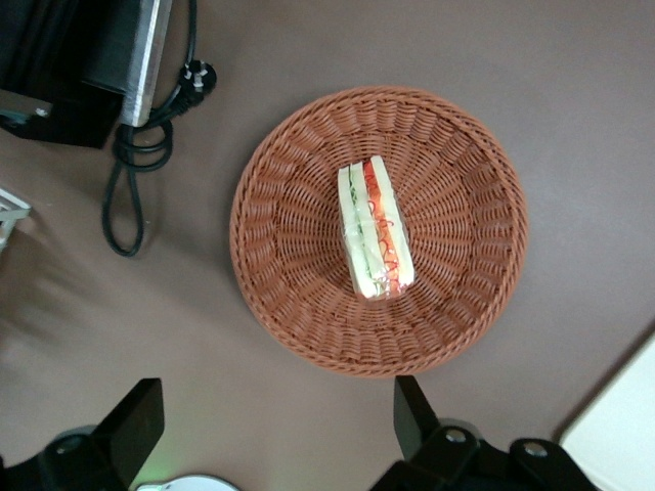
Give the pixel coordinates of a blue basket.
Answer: not in view
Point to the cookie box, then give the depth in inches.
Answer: not found
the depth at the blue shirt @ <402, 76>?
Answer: no blue shirt visible
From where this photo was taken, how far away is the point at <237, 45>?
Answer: 16.5 inches
